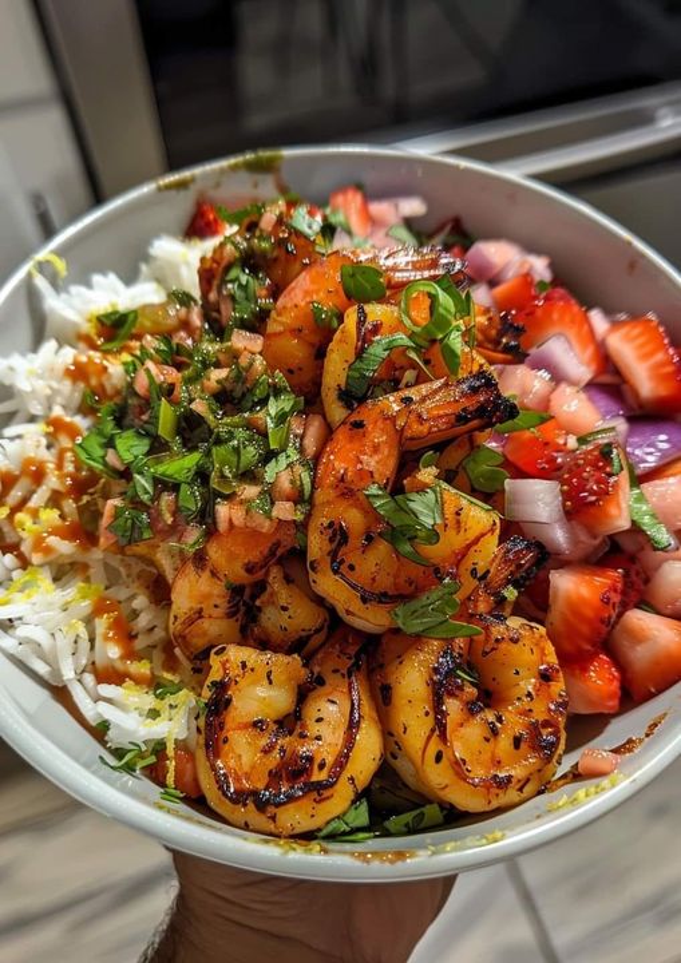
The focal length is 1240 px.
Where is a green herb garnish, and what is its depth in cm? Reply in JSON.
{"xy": [434, 614], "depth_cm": 30.1}
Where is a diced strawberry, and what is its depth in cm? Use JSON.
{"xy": [582, 607], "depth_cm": 32.8}
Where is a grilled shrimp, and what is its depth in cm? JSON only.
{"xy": [356, 520], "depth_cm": 30.2}
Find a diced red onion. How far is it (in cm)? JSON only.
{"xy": [559, 361], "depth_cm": 37.0}
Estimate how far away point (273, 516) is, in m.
0.32
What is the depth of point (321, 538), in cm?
30.3
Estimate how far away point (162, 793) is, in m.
0.31
